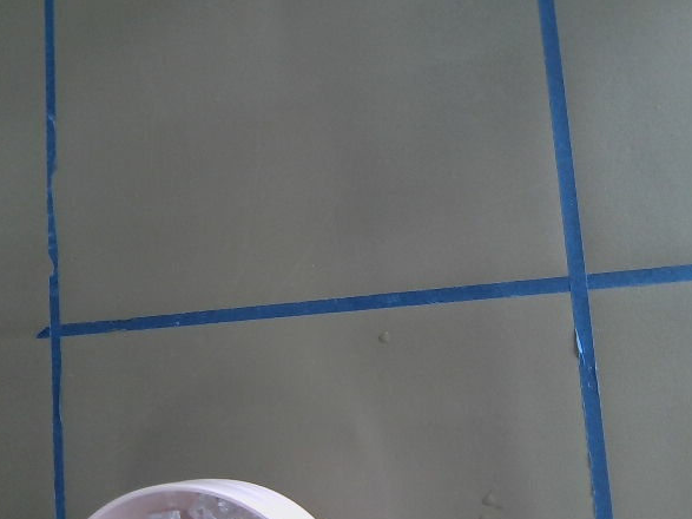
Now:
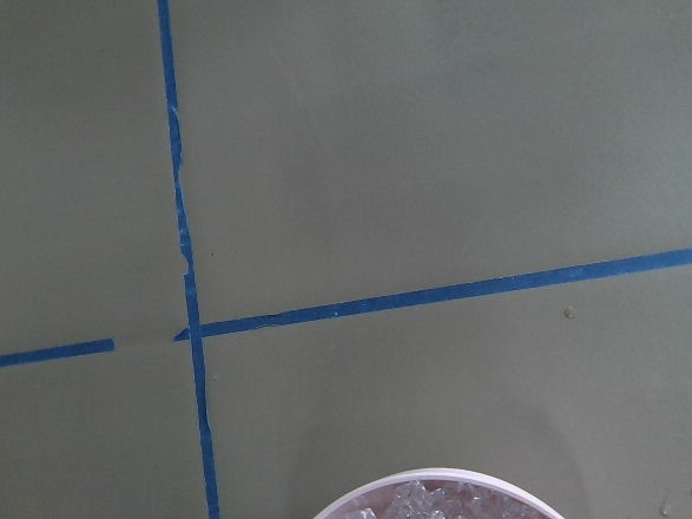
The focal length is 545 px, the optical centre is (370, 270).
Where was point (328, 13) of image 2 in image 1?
[192, 33]
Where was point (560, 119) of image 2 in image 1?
[390, 149]
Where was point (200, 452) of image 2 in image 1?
[52, 444]
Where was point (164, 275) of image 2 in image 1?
[32, 275]
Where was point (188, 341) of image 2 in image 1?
[48, 339]
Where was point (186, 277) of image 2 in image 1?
[51, 278]
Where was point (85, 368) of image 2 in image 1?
out of view
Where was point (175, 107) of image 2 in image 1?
[52, 116]
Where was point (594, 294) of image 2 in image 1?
[407, 321]
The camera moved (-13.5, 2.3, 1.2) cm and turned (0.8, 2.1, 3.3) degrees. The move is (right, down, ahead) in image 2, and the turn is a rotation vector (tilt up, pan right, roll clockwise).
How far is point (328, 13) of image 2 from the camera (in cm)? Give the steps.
Same point in image 1: (192, 33)
Lens distortion: small
Without the rotation = (192, 33) rotated by (-0.8, -2.1, -3.3) degrees = (157, 50)
Disparity in x = 157 - 328 = -171 px
Pixels from centre = 157 - 370 = -213 px
Depth = (focal length × move right - pixels from centre × move ahead) / disparity = (545 × (-13.5) - (-213) × 1.2) / (-171) = (-7357.5 - (-255.6)) / (-171) = -7101.9 / (-171) = 41.5 cm
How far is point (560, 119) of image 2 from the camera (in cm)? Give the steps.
Same point in image 1: (390, 149)
Lens distortion: small
Without the rotation = (390, 149) rotated by (-0.8, -2.1, -3.3) degrees = (363, 157)
Disparity in x = 363 - 560 = -197 px
Pixels from centre = 363 - 370 = -7 px
Depth = (focal length × move right - pixels from centre × move ahead) / disparity = (545 × (-13.5) - (-7) × 1.2) / (-197) = (-7357.5 - (-8.4)) / (-197) = -7349.1 / (-197) = 37.3 cm
